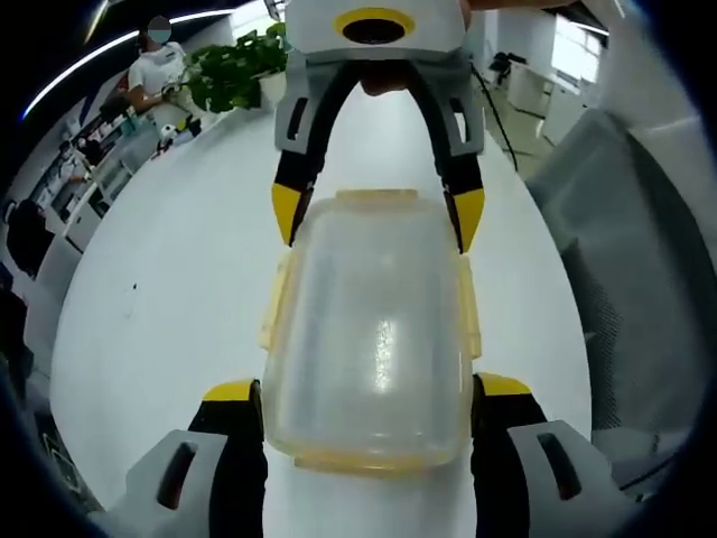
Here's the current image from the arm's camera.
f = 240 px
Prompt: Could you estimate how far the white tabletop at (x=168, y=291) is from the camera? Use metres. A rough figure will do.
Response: 0.23 metres or so.

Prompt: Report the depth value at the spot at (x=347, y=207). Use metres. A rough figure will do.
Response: Its depth is about 0.20 metres.

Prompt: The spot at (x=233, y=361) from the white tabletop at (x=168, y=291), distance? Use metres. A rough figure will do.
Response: Somewhere around 0.15 metres.

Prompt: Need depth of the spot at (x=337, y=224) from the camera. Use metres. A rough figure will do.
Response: It's about 0.20 metres away.

